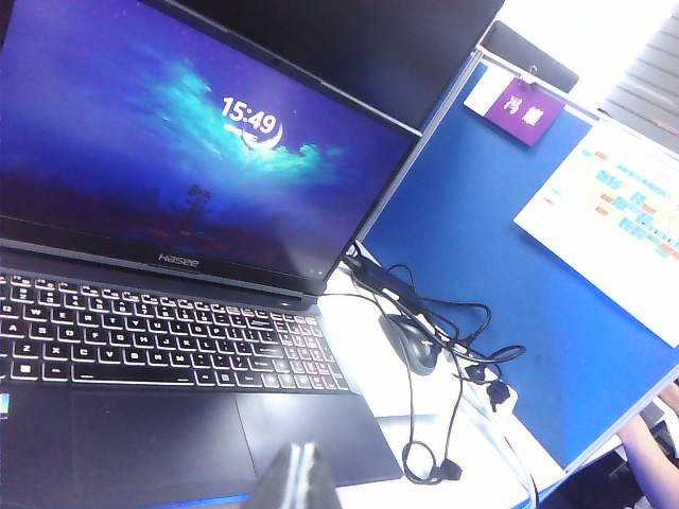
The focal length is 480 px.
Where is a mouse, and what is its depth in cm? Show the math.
Pixel: (404, 334)
Opposite edges: (380, 316), (434, 366)
Size in pixels = √((434 - 380)² + (366 - 316)²) = 74 px
Real size ≈ 10.3 cm
Depth = focal length · real size / size in pixels = 480 · 10.3 / 74 = 66.8 cm
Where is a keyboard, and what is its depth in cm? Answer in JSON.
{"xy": [67, 331], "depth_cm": 36.6}
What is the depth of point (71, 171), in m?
0.383
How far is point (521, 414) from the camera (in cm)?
79.7
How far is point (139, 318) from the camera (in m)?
0.416
